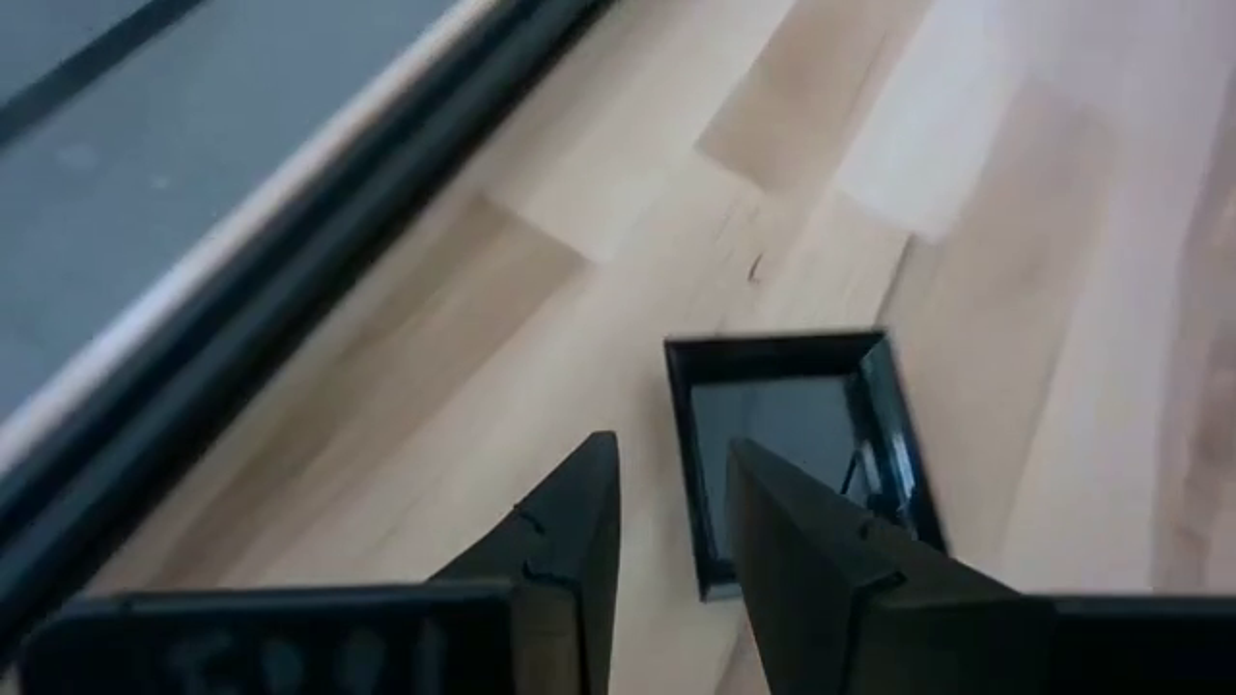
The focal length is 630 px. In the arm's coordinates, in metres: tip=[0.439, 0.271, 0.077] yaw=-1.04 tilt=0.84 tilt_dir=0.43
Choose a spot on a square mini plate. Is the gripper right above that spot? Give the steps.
Square mini plate: pixel (796, 392)
Where the gripper would land: (643, 525)
Error right in the picture: about 0.040 m
Error up in the picture: about 0.035 m
Picture right, in the arm's axes = (cos(yaw), sin(yaw)) = (cos(-1.04), sin(-1.04)) = (0.506, -0.862)
Picture up, in the arm's axes = (-sin(yaw), cos(yaw)) = (0.862, 0.506)
Move = error right * picture right + error up * picture up = 0.040 * (0.506, -0.862) + 0.035 * (0.862, 0.506) = (0.050, -0.017) m
Goal = tip + move = (0.439, 0.271) + (0.050, -0.017) = (0.489, 0.254) m
Distance to move = sqrt(0.050^2 + (-0.017)^2) = 0.053 m
Lined up (within 0.02 m)? 0.053 >= 0.02, so no
